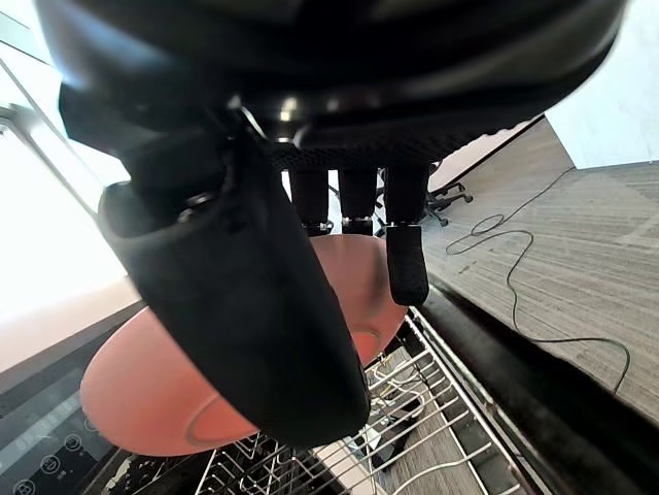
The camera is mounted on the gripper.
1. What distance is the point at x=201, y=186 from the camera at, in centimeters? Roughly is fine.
The depth is 5 centimeters.
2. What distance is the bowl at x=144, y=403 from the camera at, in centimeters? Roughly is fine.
The depth is 11 centimeters.
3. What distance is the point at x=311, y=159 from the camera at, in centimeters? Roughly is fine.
The depth is 9 centimeters.
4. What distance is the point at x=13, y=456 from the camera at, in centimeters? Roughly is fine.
The depth is 24 centimeters.
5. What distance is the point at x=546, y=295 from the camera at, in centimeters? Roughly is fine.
The depth is 101 centimeters.
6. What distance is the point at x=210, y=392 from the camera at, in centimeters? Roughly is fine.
The depth is 11 centimeters.
